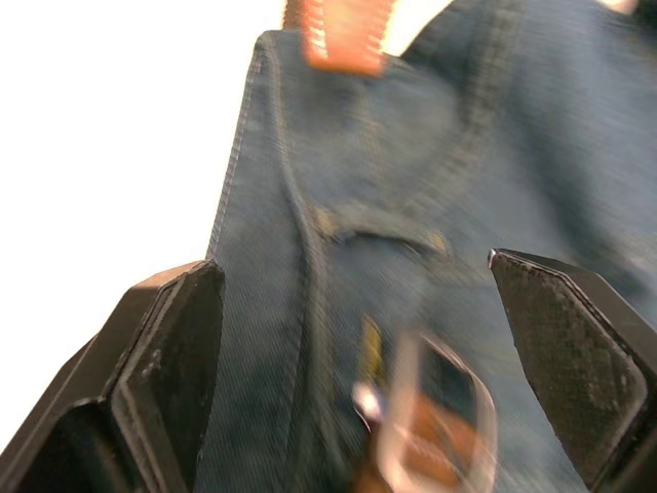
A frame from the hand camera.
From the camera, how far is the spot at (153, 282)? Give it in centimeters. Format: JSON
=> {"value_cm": 7.6}
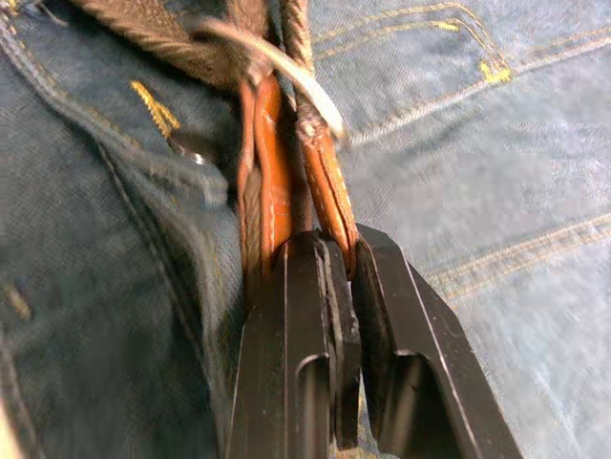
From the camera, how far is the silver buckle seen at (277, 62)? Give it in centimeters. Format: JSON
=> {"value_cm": 8.7}
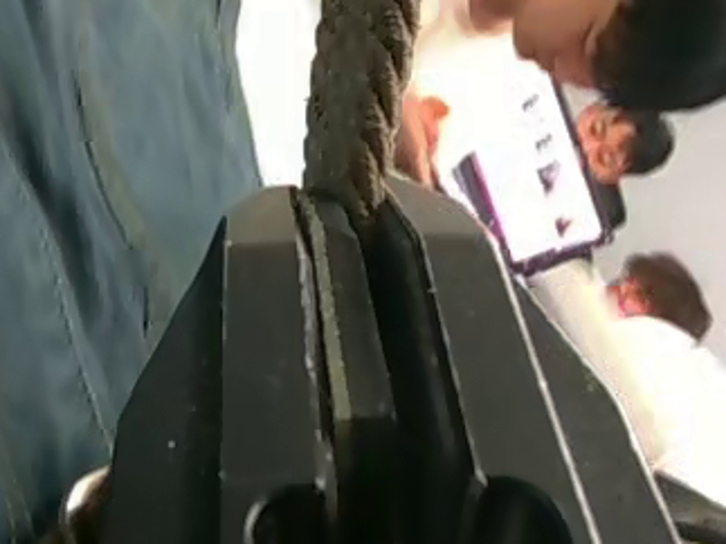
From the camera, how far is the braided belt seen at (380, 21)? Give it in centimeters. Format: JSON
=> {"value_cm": 8.8}
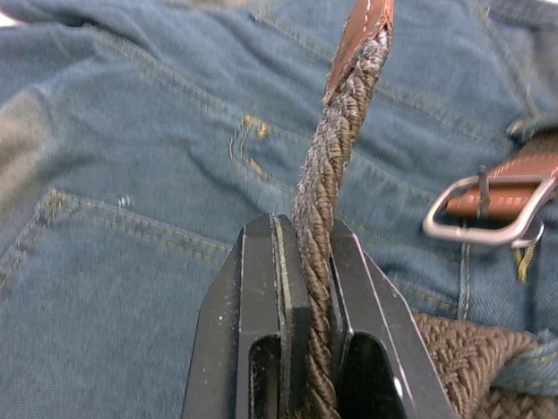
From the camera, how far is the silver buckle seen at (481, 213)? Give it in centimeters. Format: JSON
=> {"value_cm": 15.7}
